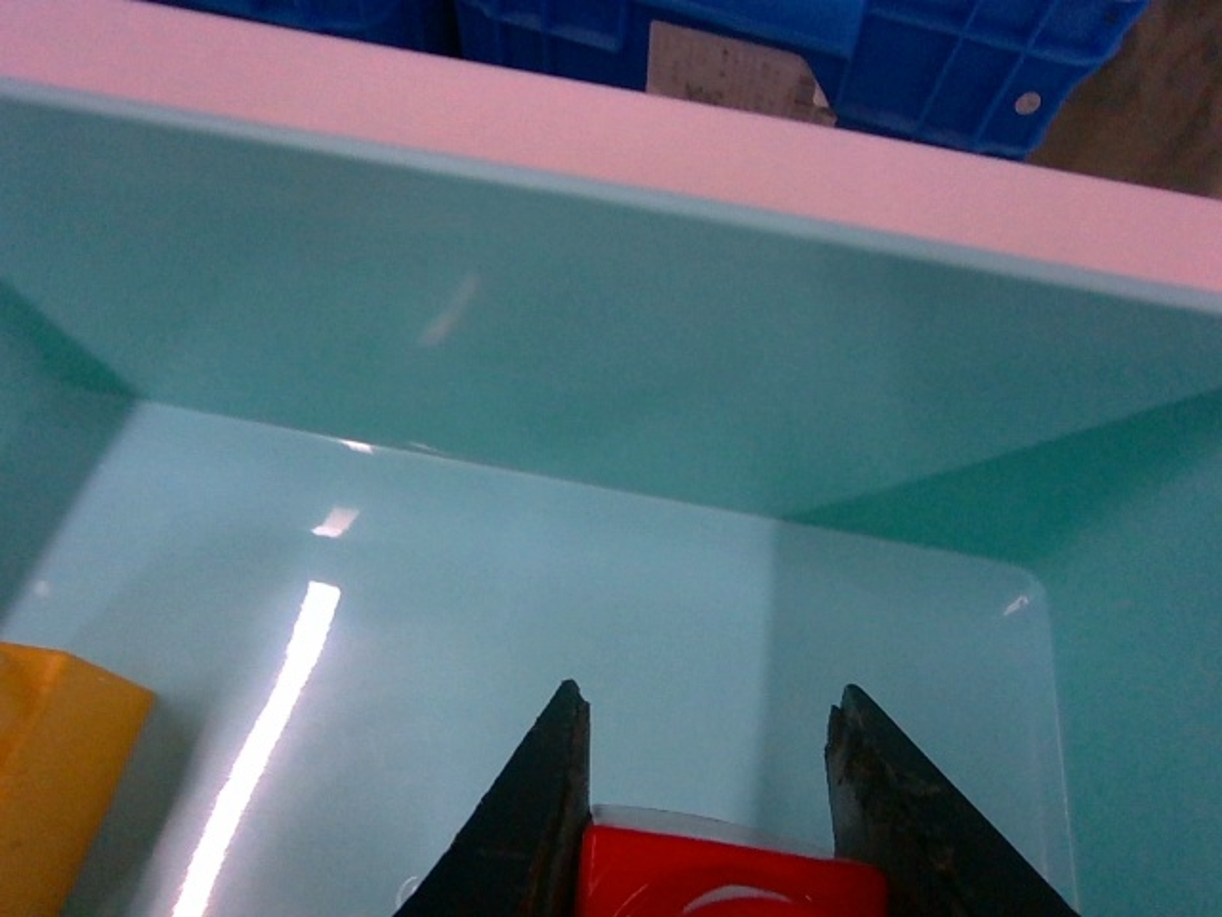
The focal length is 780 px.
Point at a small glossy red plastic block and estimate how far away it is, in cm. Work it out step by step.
Pixel: (652, 864)
Opposite edges: (583, 861), (842, 861)
Size in pixels = 842 - 583 = 259 px
True size ≈ 2.6 cm
Depth = focal length * true size / size in pixels = 780 * 2.6 / 259 = 7.8 cm
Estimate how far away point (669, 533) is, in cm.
19.9
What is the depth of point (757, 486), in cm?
18.9
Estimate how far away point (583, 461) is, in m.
0.193
